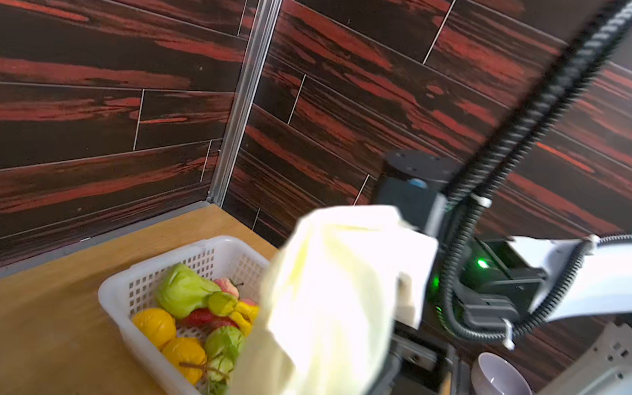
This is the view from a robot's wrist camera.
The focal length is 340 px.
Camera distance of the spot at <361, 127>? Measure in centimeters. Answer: roughly 74.7 centimeters
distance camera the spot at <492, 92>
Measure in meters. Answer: roughly 0.639 meters
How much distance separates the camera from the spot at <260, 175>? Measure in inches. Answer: roughly 34.6 inches
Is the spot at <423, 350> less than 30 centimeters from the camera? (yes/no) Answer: yes
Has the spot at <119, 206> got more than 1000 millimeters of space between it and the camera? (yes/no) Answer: no
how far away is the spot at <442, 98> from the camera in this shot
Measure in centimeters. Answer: roughly 67.3 centimeters
